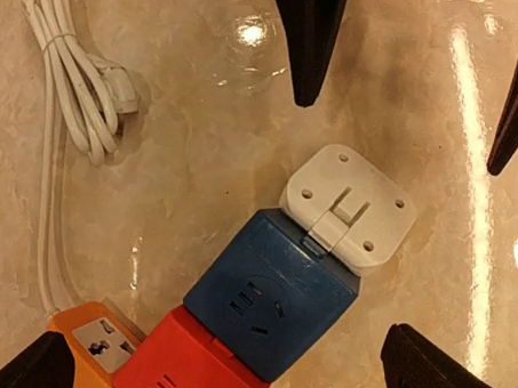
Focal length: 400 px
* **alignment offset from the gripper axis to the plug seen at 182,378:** 19 mm to the left and 80 mm down
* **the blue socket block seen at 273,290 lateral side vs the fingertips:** right
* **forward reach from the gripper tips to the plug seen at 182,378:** 42 mm
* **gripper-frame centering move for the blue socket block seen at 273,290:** 22 mm to the right and 39 mm down
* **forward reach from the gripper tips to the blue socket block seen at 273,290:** 61 mm
